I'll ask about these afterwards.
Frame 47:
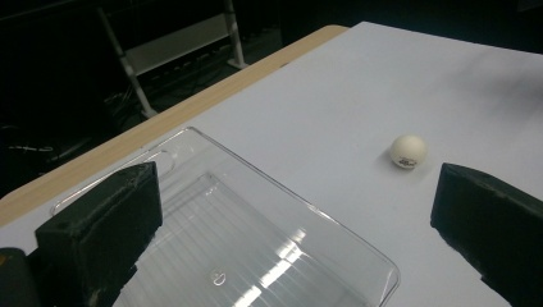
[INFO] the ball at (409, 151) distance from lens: 31.1 centimetres
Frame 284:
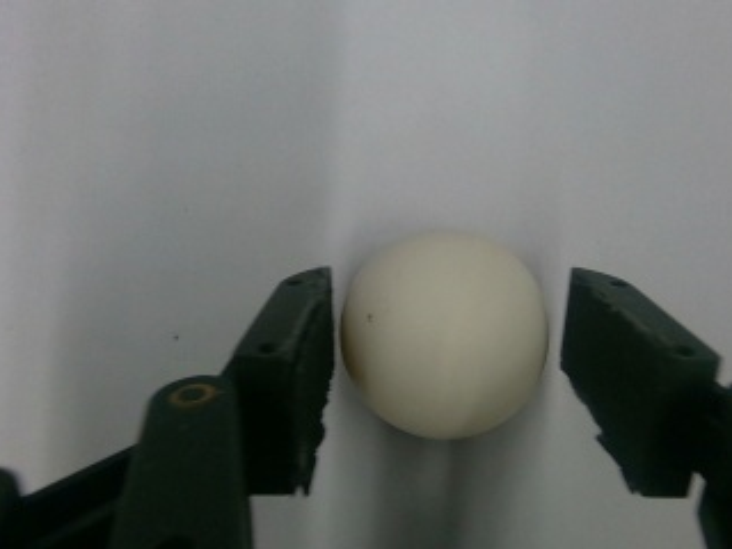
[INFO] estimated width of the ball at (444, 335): 3.4 centimetres
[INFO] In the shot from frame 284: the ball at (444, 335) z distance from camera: 7.2 centimetres
